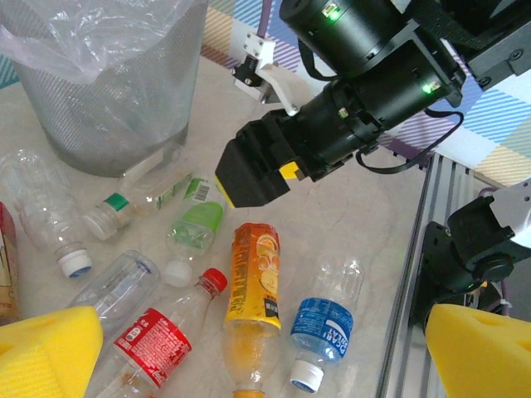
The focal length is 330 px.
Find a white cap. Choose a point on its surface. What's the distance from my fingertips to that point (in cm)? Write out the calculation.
Where the fingertips would meet: pixel (263, 323), depth ≈ 9.3 cm
White cap: pixel (307, 375), depth ≈ 33.0 cm
Ahead = object depth - fingertip depth = 33.0 - 9.3 = 23.7 cm
Right of the fingertips ≈ 4.7 cm
Down from the fingertips ≈ 14.4 cm
Distance = √(ahead² + right² + down²) = √(23.7² + 4.7² + 14.4²) = 28.1 cm
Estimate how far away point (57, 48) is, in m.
0.291
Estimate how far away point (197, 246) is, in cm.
39.0
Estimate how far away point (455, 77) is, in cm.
21.5
